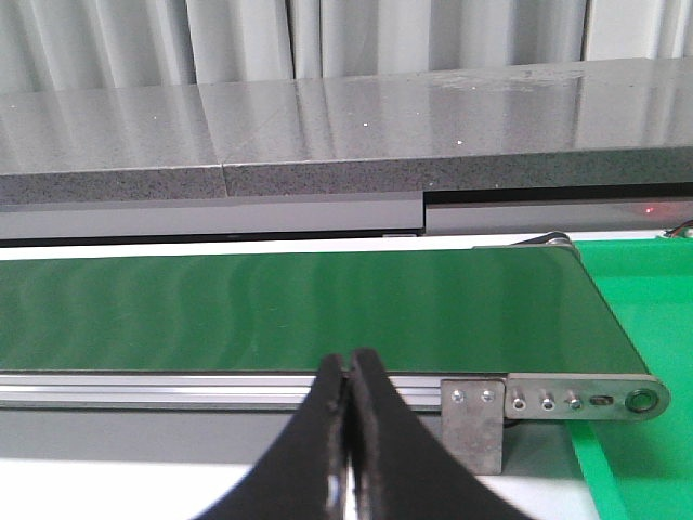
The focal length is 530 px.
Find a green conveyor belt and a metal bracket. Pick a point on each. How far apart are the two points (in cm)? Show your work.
Green conveyor belt: pixel (643, 276), depth ≈ 48.5 cm
Metal bracket: pixel (470, 401), depth ≈ 29.0 cm
Gap in the image plane ≈ 21.0 cm
Depth gap = 48.5 − 29.0 = 19.5 cm
Distance = √(gap in the image plane² + depth gap²) = √(21.0² + 19.5²) = 28.7 cm
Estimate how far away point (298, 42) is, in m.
1.145
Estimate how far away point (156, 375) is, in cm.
31.0
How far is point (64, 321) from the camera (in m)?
0.366
